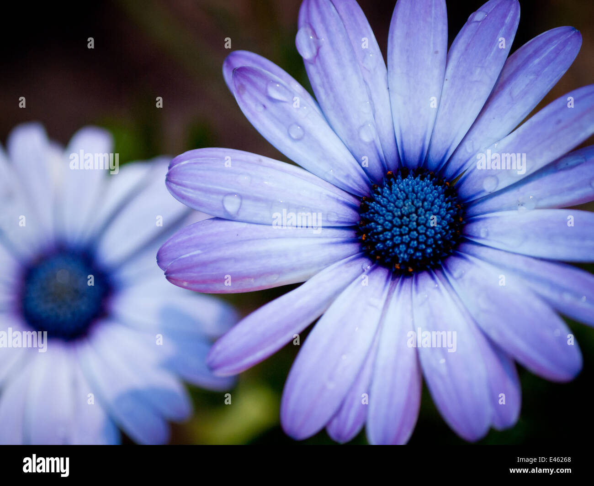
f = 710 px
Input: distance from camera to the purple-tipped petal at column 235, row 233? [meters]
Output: 0.091 m
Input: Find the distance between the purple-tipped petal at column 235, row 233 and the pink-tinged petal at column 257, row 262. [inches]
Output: 0.2 in
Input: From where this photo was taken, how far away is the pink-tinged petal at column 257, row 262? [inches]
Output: 3.5 in
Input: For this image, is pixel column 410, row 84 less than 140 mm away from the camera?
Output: yes
